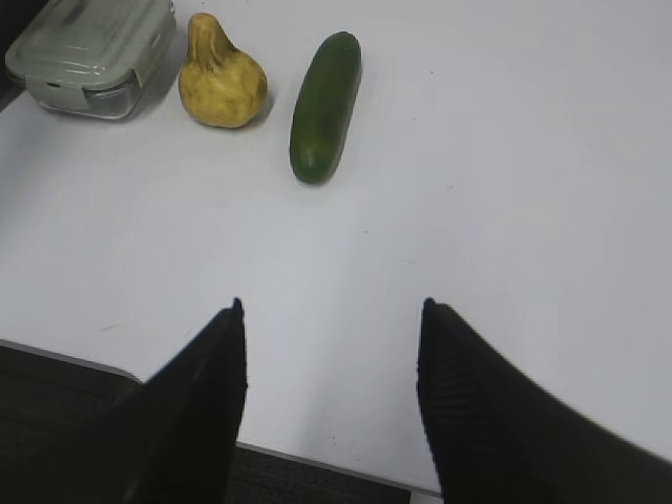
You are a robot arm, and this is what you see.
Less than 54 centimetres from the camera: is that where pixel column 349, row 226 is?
Yes.
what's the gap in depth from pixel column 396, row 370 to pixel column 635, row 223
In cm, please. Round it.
8 centimetres.
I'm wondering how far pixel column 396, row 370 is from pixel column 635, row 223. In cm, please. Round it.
24 centimetres.
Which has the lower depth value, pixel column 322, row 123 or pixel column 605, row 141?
Pixel column 322, row 123.
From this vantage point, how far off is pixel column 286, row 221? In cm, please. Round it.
41 centimetres.
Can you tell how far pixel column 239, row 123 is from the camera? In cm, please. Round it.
44 centimetres.
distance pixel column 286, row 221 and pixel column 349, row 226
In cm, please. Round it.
5 centimetres.
